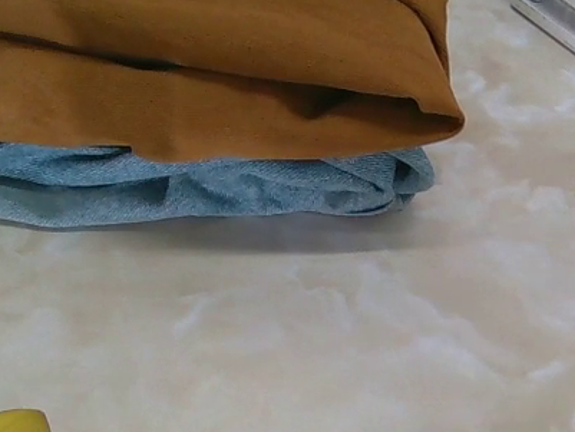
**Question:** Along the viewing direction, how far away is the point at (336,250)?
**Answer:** About 211 mm.

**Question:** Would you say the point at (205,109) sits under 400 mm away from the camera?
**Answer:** Yes.

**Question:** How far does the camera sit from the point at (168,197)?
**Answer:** About 208 mm.

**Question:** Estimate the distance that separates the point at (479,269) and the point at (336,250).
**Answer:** About 54 mm.

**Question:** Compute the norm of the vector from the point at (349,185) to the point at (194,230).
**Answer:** About 61 mm.

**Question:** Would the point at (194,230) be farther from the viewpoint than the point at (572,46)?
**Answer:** No.

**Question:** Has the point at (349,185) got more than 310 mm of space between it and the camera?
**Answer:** No.

